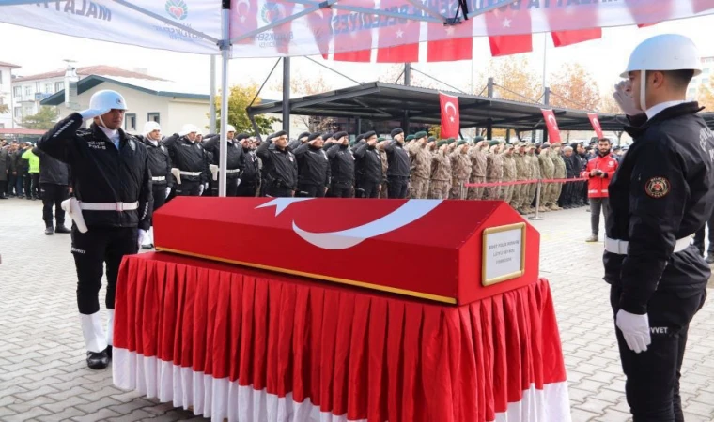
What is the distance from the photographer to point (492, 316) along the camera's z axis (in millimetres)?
2730

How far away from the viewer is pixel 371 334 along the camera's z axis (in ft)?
8.89

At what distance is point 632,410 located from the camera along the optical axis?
8.63 feet

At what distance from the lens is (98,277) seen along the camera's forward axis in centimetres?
444

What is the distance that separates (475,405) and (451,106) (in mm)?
11777

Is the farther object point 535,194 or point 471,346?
point 535,194

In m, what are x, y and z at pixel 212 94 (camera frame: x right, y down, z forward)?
(-4.44, -3.60, 18.64)

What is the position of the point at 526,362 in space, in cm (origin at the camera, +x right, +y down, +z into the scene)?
(81, 73, 290)

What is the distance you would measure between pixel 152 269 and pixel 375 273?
1.60 m

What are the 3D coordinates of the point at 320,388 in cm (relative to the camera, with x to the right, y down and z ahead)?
(-17, 86, 292)

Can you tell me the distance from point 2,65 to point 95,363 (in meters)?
83.8

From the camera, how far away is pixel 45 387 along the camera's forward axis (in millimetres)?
4070

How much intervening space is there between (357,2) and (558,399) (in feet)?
12.2

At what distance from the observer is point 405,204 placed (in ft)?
9.71

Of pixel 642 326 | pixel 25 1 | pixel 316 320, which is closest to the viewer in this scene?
pixel 642 326

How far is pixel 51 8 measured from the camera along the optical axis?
470 cm

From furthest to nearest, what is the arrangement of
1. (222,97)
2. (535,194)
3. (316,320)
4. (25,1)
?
(535,194)
(222,97)
(25,1)
(316,320)

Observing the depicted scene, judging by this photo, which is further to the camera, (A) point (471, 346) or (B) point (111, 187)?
(B) point (111, 187)

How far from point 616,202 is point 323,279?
1414mm

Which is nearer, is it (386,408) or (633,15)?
(386,408)

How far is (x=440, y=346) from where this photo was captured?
2502 millimetres

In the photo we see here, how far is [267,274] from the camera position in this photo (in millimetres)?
3268

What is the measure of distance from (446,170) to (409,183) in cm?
110
